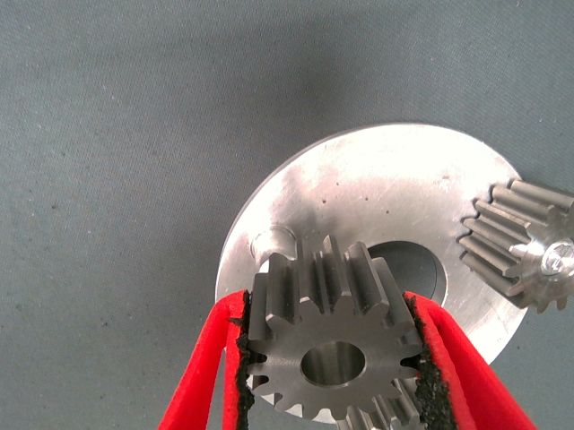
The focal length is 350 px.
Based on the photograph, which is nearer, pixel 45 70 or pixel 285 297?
pixel 285 297

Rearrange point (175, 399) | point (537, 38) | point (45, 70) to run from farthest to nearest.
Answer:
point (537, 38) > point (45, 70) > point (175, 399)

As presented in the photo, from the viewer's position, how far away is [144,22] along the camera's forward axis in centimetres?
10.5

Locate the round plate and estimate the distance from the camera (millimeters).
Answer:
(377, 188), 128 millimeters

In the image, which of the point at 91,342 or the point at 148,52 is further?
the point at 91,342

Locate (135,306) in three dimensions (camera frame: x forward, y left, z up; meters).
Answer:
(0.136, 0.061, -0.034)

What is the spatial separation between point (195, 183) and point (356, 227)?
61 mm

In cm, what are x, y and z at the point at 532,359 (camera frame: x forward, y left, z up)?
(18.4, -12.7, -7.4)

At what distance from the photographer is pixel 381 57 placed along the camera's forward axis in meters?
0.121

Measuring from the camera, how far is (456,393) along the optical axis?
6.8 cm

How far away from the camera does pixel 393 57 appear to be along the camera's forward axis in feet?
0.398

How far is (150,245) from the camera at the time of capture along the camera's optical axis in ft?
0.421

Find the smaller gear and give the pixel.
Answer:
[334,344]

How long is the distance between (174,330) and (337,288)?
0.092 m

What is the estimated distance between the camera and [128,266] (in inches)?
5.11

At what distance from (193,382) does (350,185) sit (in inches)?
3.29

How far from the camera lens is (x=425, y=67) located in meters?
0.124

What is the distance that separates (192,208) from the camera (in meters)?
0.126

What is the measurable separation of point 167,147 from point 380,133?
0.073m
